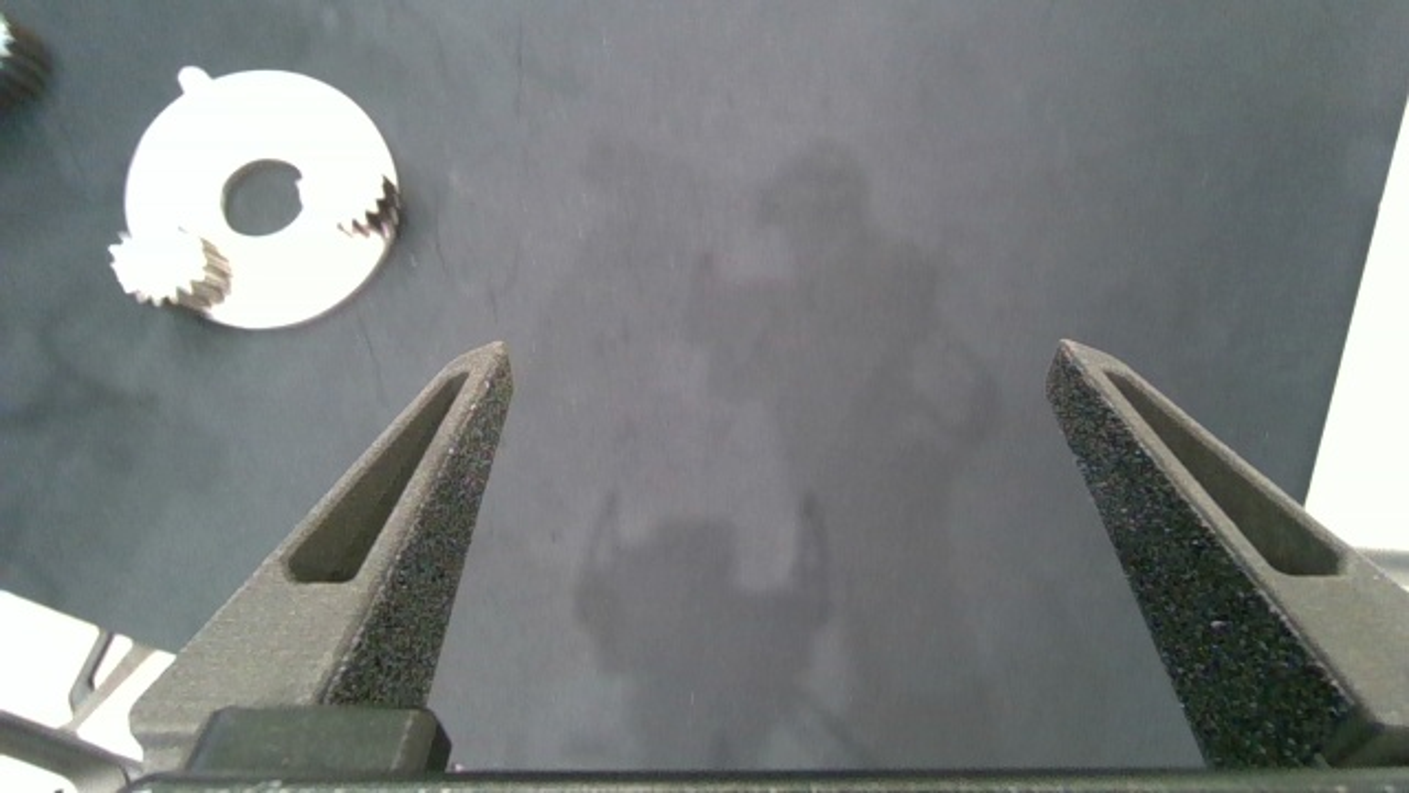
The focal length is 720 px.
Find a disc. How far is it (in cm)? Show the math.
Pixel: (289, 278)
Edges: (151, 127), (375, 266)
Size in the image = sqrt((375 - 151)^2 + (266 - 127)^2) = 264 px
Real size: about 14.3 cm
Distance = focal length * real size / size in the image = 720 * 14.3 / 264 = 39.0 cm
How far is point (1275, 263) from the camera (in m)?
0.41
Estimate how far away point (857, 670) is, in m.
0.37
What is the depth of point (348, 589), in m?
0.08
